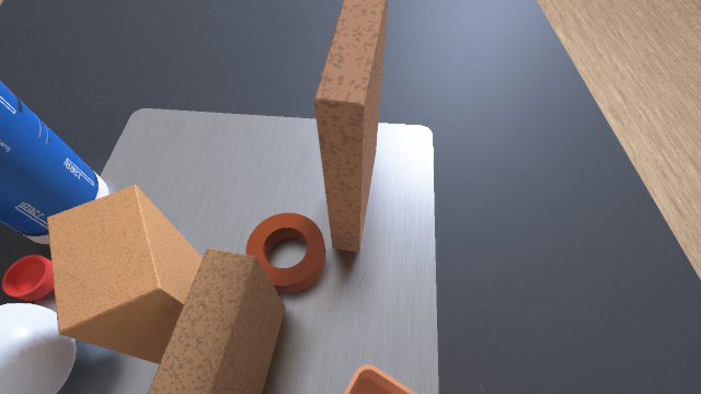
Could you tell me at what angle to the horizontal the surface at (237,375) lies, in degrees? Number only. 90
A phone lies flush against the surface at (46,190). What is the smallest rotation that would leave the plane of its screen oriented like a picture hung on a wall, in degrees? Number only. 0
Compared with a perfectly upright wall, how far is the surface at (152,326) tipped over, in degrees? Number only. 0
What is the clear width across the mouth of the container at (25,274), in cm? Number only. 2.6
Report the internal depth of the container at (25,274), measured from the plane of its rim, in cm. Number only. 0.9
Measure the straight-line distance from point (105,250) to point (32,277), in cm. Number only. 16.1
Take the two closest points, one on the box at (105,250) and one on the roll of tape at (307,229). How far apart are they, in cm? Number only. 3.1
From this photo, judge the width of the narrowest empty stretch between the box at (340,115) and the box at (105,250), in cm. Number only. 9.2
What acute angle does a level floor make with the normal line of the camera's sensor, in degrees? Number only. 59
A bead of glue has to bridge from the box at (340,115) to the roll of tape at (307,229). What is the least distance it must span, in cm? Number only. 0.5
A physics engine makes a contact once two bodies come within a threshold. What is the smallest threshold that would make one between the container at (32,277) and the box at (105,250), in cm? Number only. 6.6
